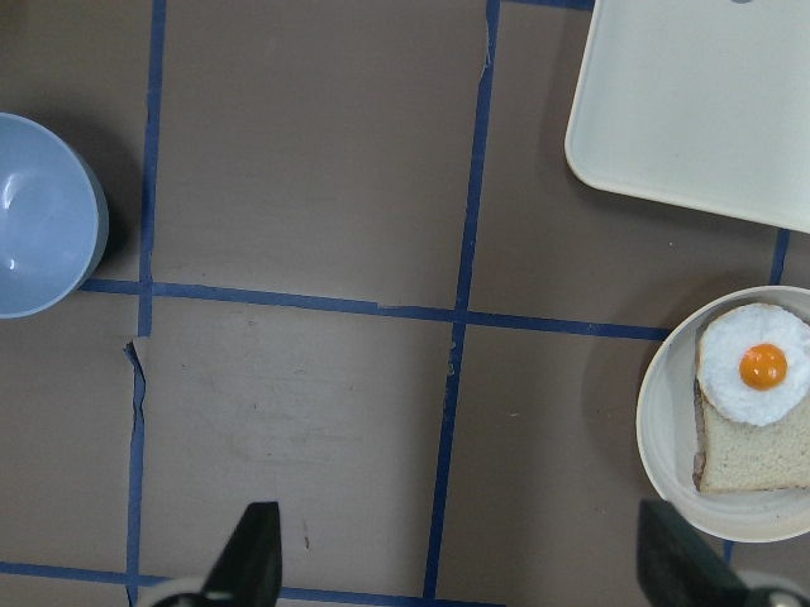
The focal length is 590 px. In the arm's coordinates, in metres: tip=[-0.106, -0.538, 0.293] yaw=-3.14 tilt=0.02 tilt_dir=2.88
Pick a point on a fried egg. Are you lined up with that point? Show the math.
Fried egg: pixel (754, 348)
Spot straight below the gripper: (419, 338)
Gap right in the image ≈ 0.247 m
Gap up in the image ≈ -0.005 m
Image right, in the arm's axes = (cos(yaw), sin(yaw)) = (cos(-3.14), sin(-3.14)) = (-1.000, -0.002)
Image up, in the arm's axes = (-sin(yaw), cos(yaw)) = (0.002, -1.000)
Move = gap right · image right + gap up · image up = 0.247 · (-1.000, -0.002) + (-0.005) · (0.002, -1.000) = (-0.247, 0.005) m
Goal = tip + move = (-0.106, -0.538) + (-0.247, 0.005) = (-0.353, -0.533) m
Length of the move = √((-0.247)² + 0.005²) = 0.247 m
Lined up (within 0.02 m)? 0.247 ≥ 0.02, so no
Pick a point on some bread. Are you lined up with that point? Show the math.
Bread: pixel (741, 455)
Spot straight below the gripper: (419, 338)
Gap right in the image ≈ 0.248 m
Gap up in the image ≈ -0.091 m
Image right, in the arm's axes = (cos(yaw), sin(yaw)) = (cos(-3.14), sin(-3.14)) = (-1.000, -0.002)
Image up, in the arm's axes = (-sin(yaw), cos(yaw)) = (0.002, -1.000)
Move = gap right · image right + gap up · image up = 0.248 · (-1.000, -0.002) + (-0.091) · (0.002, -1.000) = (-0.248, 0.091) m
Goal = tip + move = (-0.106, -0.538) + (-0.248, 0.091) = (-0.354, -0.447) m
Length of the move = √((-0.248)² + 0.091²) = 0.264 m
Lined up (within 0.02 m)? 0.264 ≥ 0.02, so no
